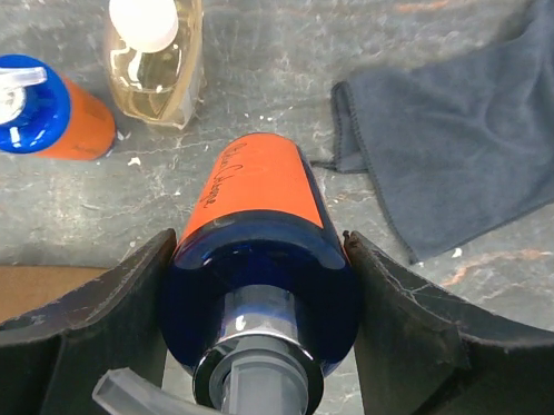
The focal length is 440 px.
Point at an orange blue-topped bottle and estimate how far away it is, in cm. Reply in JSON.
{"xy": [25, 109], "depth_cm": 22.3}
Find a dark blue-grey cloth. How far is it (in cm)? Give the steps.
Location: (470, 140)
Edges: (446, 61), (512, 219)
Size in pixels = sqrt((512 - 446)^2 + (219 - 61)^2) = 171 px
Real size: about 16.6 cm
Distance from the camera = focal length * real size / size in pixels = 440 * 16.6 / 171 = 42.7 cm
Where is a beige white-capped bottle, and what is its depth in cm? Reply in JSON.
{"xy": [152, 28], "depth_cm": 20.4}
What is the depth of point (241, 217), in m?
0.12
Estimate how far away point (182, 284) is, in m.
0.10
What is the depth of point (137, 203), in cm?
38.1
